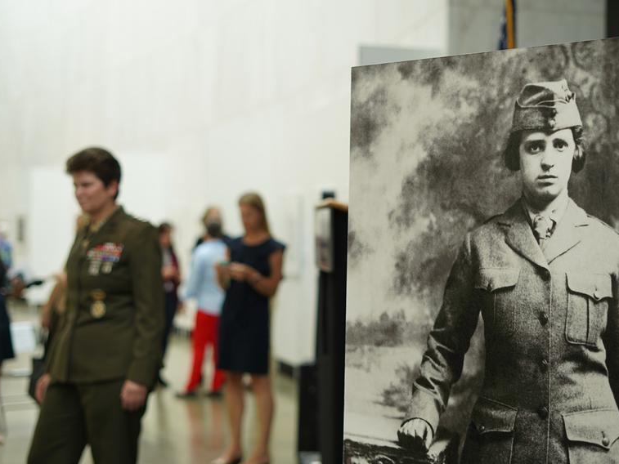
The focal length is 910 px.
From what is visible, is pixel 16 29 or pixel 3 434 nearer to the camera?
pixel 3 434

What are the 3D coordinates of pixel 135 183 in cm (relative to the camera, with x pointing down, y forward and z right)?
(-83, 1560, -297)

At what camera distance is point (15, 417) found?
8746 millimetres

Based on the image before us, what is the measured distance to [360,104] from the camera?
2.70 meters

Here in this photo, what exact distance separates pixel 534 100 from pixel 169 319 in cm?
858

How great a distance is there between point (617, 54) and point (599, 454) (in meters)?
1.02

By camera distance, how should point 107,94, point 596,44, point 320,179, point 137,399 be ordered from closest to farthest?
point 596,44 → point 137,399 → point 320,179 → point 107,94

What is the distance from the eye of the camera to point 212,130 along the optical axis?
15.4 m

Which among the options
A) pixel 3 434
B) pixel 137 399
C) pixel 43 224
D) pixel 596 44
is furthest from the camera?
pixel 43 224

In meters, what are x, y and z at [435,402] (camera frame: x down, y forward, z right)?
(0.48, 2.55, 0.35)

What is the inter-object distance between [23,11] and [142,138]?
186 inches

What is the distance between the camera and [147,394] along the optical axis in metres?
4.13

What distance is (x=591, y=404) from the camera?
231cm

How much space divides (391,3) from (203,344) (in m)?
4.11

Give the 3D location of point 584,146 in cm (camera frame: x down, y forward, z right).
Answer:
(-22, 233, 71)

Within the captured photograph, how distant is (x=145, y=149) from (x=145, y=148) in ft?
0.17

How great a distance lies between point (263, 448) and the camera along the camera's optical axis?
635 cm

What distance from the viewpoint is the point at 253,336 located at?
640cm

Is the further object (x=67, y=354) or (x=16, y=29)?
(x=16, y=29)

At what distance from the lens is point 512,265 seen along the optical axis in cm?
243

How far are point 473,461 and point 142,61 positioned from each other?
16.5 meters

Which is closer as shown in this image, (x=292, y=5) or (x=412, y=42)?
(x=412, y=42)

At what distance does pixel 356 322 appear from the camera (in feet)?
8.85
